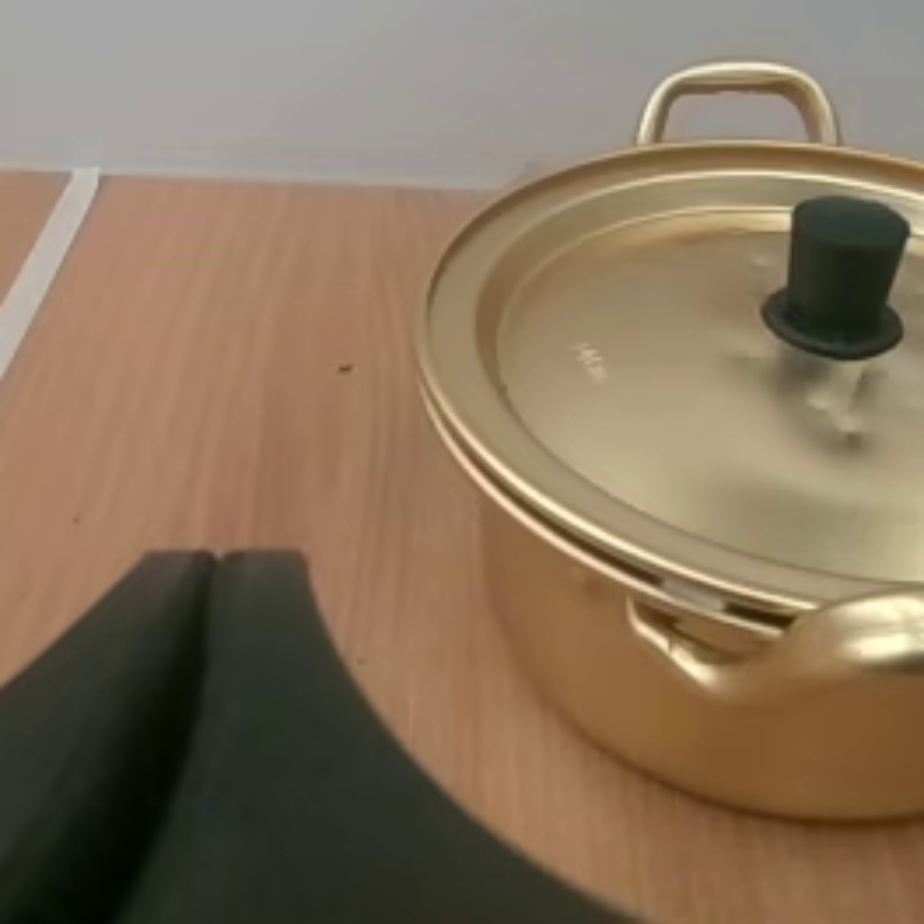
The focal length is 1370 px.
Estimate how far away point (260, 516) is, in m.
0.344
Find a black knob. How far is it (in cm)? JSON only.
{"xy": [841, 274], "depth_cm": 26.3}
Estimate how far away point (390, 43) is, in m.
0.471
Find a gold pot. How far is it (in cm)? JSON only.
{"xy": [862, 512], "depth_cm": 23.6}
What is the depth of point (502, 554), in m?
0.278
